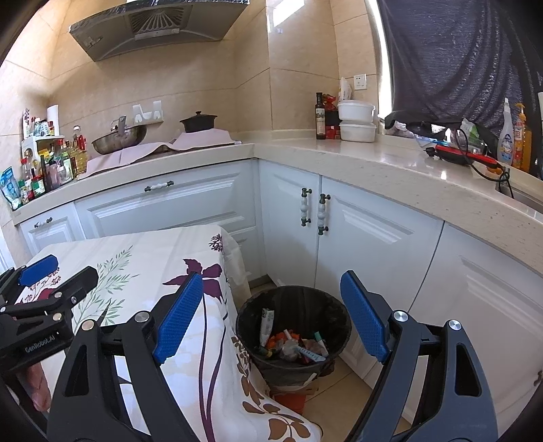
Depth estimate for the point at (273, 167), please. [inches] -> 29.9 in
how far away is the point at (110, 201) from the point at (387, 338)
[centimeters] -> 87.6 cm
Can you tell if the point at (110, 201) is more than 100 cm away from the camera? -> no
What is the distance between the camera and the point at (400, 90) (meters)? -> 0.743 m
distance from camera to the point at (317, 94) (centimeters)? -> 85.0 cm
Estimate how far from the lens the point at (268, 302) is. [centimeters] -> 55.2 cm
